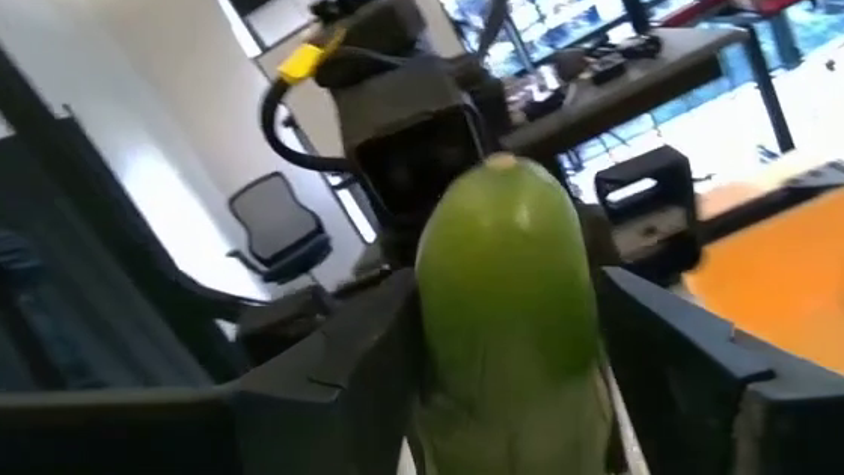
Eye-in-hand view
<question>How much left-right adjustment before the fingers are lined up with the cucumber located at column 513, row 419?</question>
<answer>Left: 0.3 centimeters.</answer>
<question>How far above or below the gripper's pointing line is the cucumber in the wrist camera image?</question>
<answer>Down: 1.4 centimeters.</answer>
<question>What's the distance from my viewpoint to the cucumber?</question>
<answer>9.1 centimeters.</answer>
